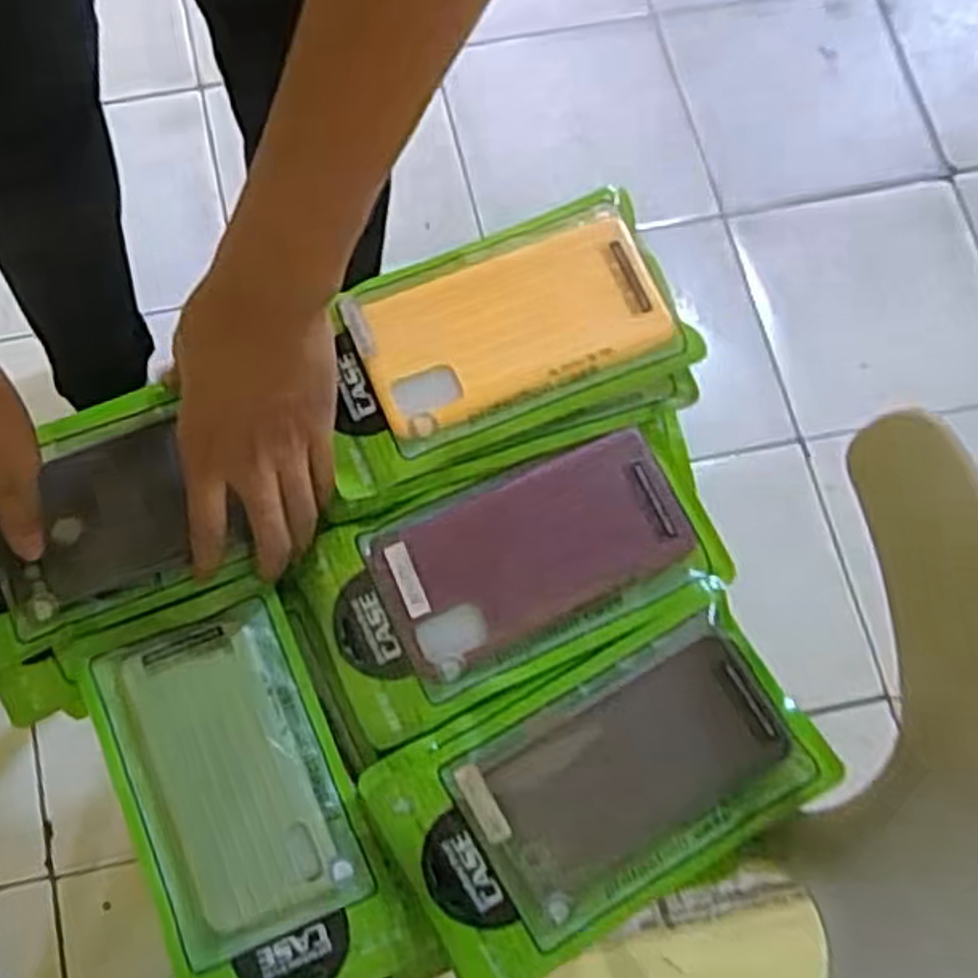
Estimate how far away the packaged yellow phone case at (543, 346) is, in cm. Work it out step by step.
Endpoints: (337, 456), (705, 341)
Actual span ≈ 20.6 cm
Span in pixels = sqrt((705 - 337)^2 + (456 - 341)^2) = 386 px
Focal length ≈ 960 px
Depth = focal length * actual span / span in pixels = 960 * 20.6 / 386 = 51.2 cm
